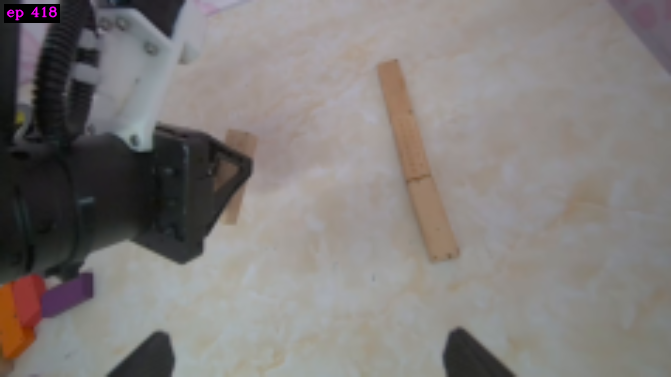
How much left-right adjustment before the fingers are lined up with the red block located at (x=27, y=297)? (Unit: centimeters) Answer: left by 34.1 centimetres
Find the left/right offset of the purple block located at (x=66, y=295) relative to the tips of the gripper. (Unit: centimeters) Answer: left by 28.3 centimetres
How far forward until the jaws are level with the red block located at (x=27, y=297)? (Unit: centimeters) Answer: 19.9 centimetres
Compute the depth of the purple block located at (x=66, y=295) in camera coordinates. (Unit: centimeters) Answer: 35.1 centimetres
